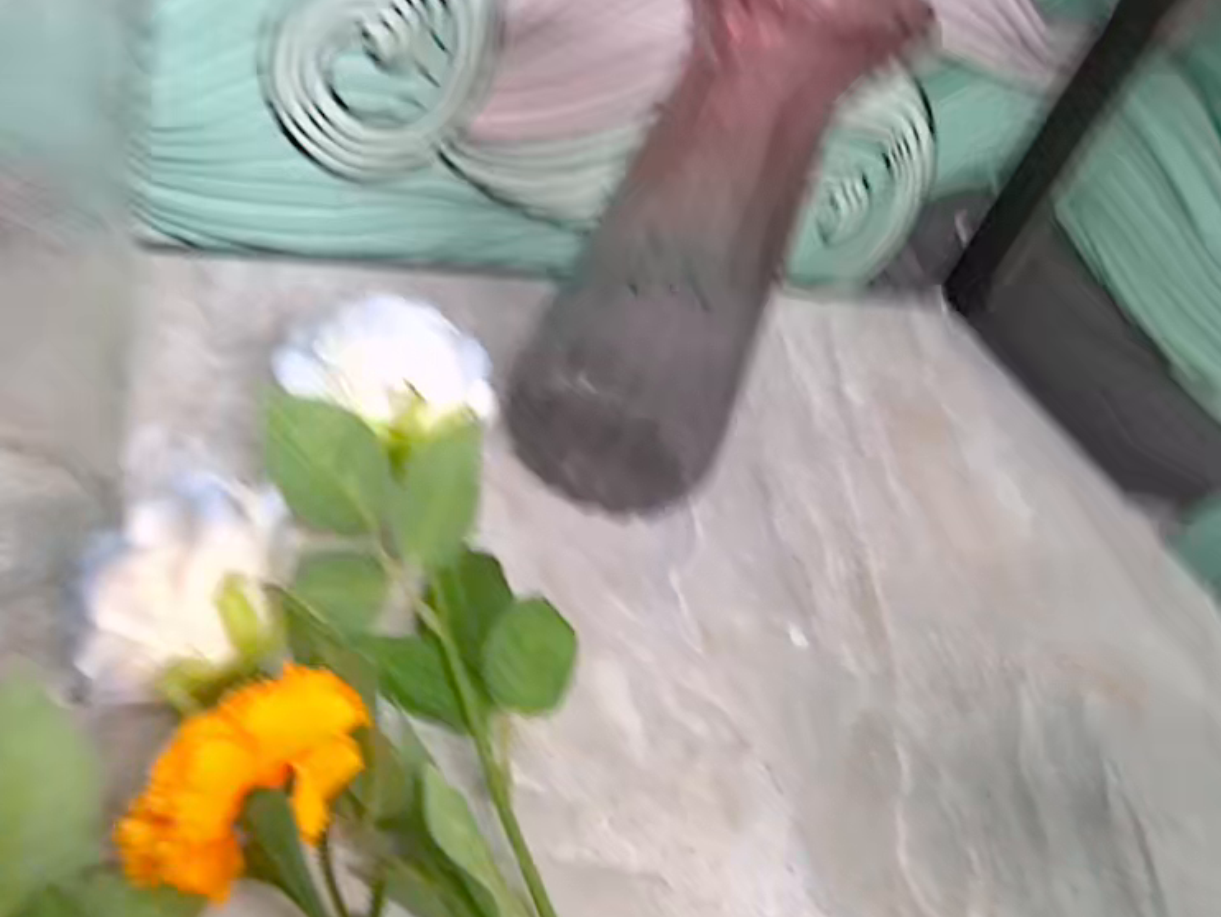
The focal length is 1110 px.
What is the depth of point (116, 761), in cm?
34.4
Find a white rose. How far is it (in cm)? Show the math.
Location: (380, 353)
Opposite edges: (273, 363), (491, 363)
Span in pixels = 491 - 273 = 218 px
Real span ~ 8.5 cm
Depth = focal length * real span / span in pixels = 1110 * 8.5 / 218 = 43.3 cm
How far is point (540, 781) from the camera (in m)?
0.397
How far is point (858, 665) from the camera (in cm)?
50.0
